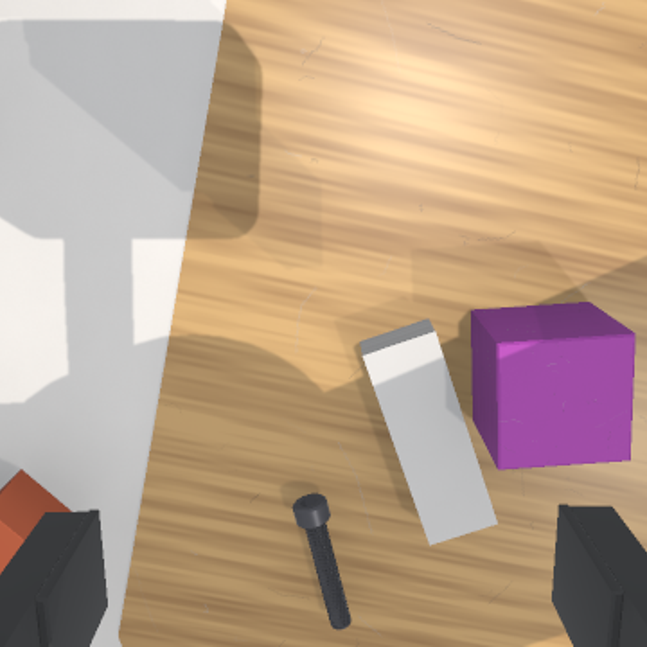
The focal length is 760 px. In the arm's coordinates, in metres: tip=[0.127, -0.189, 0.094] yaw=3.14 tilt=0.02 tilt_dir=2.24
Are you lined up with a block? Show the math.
Block: pixel (428, 430)
Where the gripper would land: (324, 388)
Offset right in the image ~ 0.034 m
Offset up in the image ~ -0.010 m
Image right, in the arm's axes = (cos(yaw), sin(yaw)) = (cos(3.14), sin(3.14)) = (-1.000, 0.002)
Image up, in the arm's axes = (-sin(yaw), cos(yaw)) = (-0.002, -1.000)
Move = offset right * image right + offset up * image up = 0.034 * (-1.000, 0.002) + (-0.010) * (-0.002, -1.000) = (-0.034, 0.010) m
Target = tip + move = (0.127, -0.189) + (-0.034, 0.010) = (0.093, -0.179) m
Distance to move = sqrt((-0.034)**2 + 0.010**2) = 0.035 m
Lined up (within 0.02 m)? 0.035 >= 0.02, so no
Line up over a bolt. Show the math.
Bolt: pixel (322, 556)
Where the gripper would land: (324, 388)
Offset right in the image ~ -0.002 m
Offset up in the image ~ -0.060 m
Image right, in the arm's axes = (cos(yaw), sin(yaw)) = (cos(3.14), sin(3.14)) = (-1.000, 0.002)
Image up, in the arm's axes = (-sin(yaw), cos(yaw)) = (-0.002, -1.000)
Move = offset right * image right + offset up * image up = -0.002 * (-1.000, 0.002) + (-0.060) * (-0.002, -1.000) = (0.002, 0.060) m
Target = tip + move = (0.127, -0.189) + (0.002, 0.060) = (0.129, -0.129) m
Distance to move = sqrt(0.002**2 + 0.060**2) = 0.060 m
Lined up already (within 0.02 m)? 0.060 >= 0.02, so no
